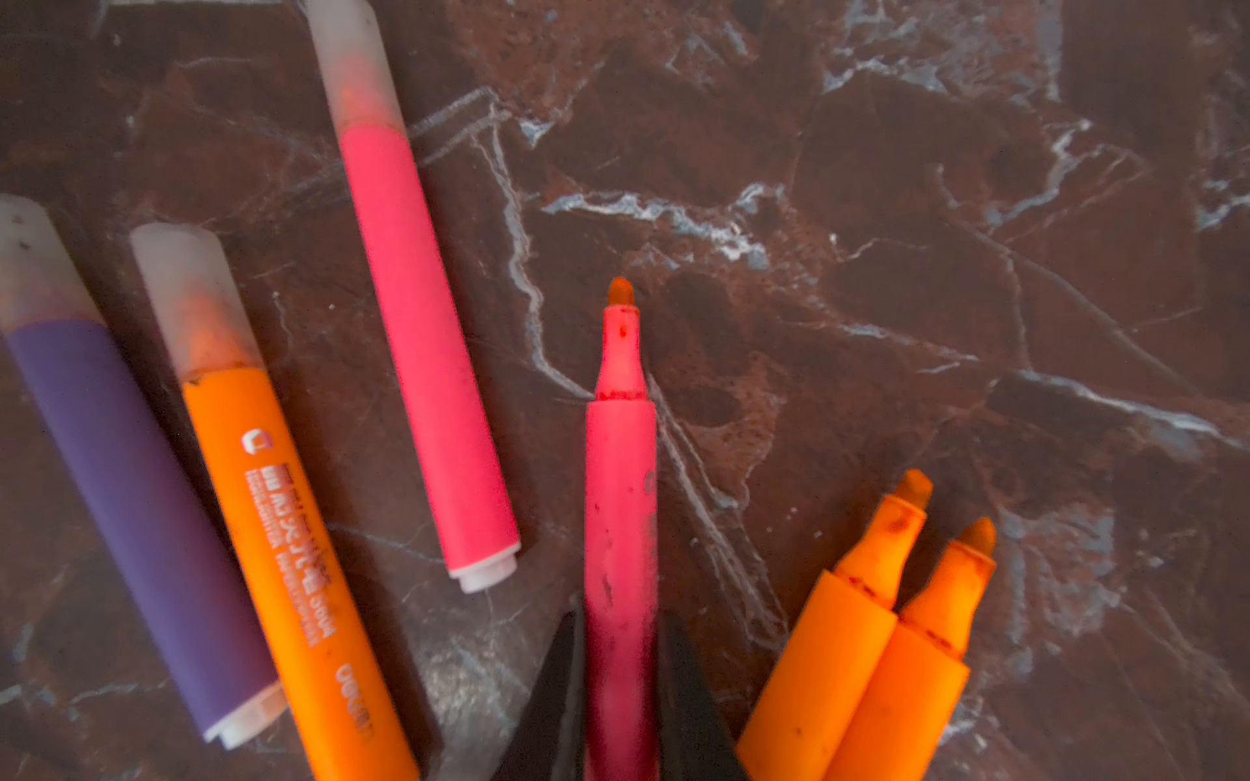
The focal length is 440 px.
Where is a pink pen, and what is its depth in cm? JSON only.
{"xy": [418, 352], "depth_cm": 9.4}
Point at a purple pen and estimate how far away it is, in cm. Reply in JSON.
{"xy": [135, 506], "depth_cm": 9.5}
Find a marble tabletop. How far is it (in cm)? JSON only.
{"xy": [879, 271], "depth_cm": 10.3}
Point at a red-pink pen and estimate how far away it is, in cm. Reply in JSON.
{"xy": [620, 474], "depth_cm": 8.5}
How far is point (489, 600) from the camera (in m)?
0.10
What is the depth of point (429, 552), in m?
0.10
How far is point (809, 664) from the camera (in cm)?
8.5
